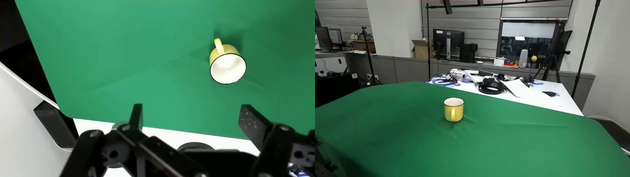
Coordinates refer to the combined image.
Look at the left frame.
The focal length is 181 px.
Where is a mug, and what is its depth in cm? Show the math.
Pixel: (227, 67)
Edges: (222, 84), (232, 45)
Size in pixels = √((232 - 222)² + (84 - 45)²) = 40 px
Physical size ≈ 11.3 cm
Depth = focal length × physical size / size in pixels = 181 × 11.3 / 40 = 51.1 cm
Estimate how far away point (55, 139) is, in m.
1.142
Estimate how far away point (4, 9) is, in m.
0.800
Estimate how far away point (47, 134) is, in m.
1.131
